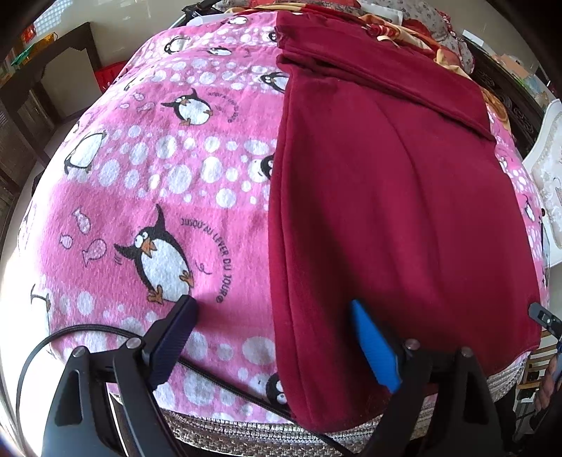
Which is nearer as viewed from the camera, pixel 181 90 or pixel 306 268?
pixel 306 268

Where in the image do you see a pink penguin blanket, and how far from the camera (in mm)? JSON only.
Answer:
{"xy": [175, 175], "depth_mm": 137}

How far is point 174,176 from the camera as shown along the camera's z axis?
13.6 centimetres

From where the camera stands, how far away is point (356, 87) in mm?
191

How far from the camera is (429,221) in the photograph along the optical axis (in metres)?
0.134

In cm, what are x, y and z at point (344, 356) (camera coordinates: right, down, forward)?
(3.8, 6.0, 9.6)

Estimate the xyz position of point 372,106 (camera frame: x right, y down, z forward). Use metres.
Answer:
(0.106, -0.141, 0.176)

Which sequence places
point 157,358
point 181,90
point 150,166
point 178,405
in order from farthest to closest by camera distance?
point 181,90, point 150,166, point 178,405, point 157,358

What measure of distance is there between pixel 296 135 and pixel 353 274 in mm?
109

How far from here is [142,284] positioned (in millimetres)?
108

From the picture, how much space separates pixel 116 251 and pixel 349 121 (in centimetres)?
21.2

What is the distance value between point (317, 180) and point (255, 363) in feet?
0.389

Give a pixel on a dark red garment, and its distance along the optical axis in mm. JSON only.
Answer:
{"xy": [386, 210], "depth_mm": 133}

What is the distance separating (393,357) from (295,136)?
0.152 m

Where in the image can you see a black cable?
(87,327)

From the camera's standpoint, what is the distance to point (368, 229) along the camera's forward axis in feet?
0.423

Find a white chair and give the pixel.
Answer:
(548,168)

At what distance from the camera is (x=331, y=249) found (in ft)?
0.404

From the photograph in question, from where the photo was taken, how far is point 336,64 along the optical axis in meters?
0.188

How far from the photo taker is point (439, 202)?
5.62 inches
